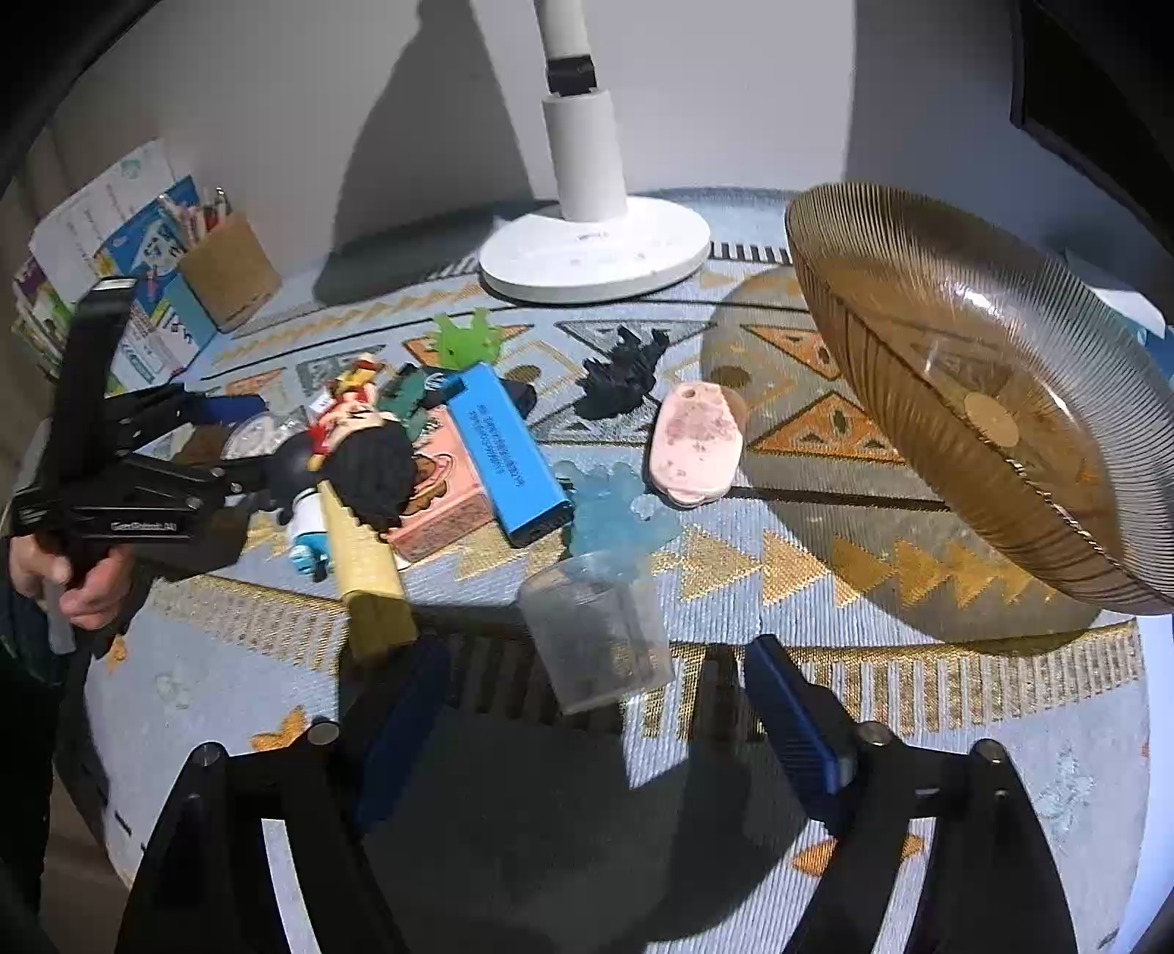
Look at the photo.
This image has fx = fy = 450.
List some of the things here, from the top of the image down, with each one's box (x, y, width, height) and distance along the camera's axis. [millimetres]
1. green toy: [432, 308, 70, 63], 208 mm
2. black toy figure: [575, 326, 94, 94], 174 mm
3. blue box: [447, 363, 126, 184], 153 mm
4. green toy: [376, 367, 52, 76], 178 mm
5. pink oval object: [649, 382, 99, 125], 160 mm
6. pink box: [387, 407, 106, 155], 152 mm
7. translucent blue toy: [554, 461, 127, 95], 144 mm
8. clear plastic cup: [517, 551, 155, 163], 118 mm

